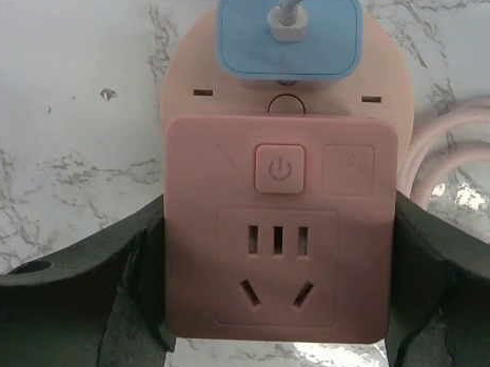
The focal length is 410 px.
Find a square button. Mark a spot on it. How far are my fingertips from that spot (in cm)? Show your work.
Where the fingertips would meet: at (280, 189), depth ≈ 14.9 cm
Square button: at (279, 168), depth ≈ 10.2 cm
Ahead = object depth - fingertip depth = 10.2 - 14.9 = -4.7 cm
Right of the fingertips ≈ 0.0 cm
Down from the fingertips ≈ -1.1 cm
Distance = sqrt(ahead^2 + right^2 + down^2) = sqrt((-4.7)^2 + 0.0^2 + (-1.1)^2) = 4.8 cm
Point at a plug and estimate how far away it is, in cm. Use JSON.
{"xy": [289, 34], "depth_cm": 11.5}
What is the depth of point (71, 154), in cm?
18.6
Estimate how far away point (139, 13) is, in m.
0.193
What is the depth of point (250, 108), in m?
0.148
